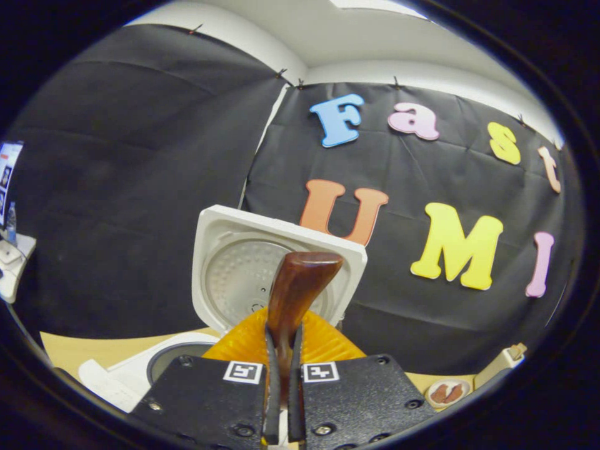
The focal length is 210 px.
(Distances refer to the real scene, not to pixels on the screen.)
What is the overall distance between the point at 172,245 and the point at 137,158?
0.450 meters

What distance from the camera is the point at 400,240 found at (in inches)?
24.63

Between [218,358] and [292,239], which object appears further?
[292,239]

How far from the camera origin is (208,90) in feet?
2.340

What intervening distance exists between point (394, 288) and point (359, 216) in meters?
0.314

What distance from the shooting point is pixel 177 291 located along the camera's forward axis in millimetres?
728

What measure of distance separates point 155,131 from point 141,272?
26.70 inches

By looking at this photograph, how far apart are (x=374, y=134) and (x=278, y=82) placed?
733mm

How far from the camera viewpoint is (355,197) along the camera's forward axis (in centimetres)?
72.5

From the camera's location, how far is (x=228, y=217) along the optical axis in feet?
0.753

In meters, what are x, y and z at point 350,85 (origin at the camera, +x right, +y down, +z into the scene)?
(0.316, -0.895, 0.848)

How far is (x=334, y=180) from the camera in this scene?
769mm

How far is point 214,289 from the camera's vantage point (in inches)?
10.26

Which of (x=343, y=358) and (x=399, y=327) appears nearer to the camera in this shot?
(x=343, y=358)

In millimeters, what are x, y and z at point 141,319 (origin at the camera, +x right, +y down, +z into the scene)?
(-673, 470, 569)

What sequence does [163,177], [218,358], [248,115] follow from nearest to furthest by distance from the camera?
1. [218,358]
2. [163,177]
3. [248,115]

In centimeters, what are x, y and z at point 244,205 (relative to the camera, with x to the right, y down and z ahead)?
(-24.5, -10.0, 86.3)

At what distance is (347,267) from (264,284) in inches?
4.26

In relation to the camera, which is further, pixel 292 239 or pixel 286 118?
pixel 286 118

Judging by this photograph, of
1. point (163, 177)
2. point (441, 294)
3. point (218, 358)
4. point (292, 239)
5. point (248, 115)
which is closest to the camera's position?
point (218, 358)

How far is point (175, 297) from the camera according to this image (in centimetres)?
72.2

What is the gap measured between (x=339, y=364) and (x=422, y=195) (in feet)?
2.420

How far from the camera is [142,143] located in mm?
561
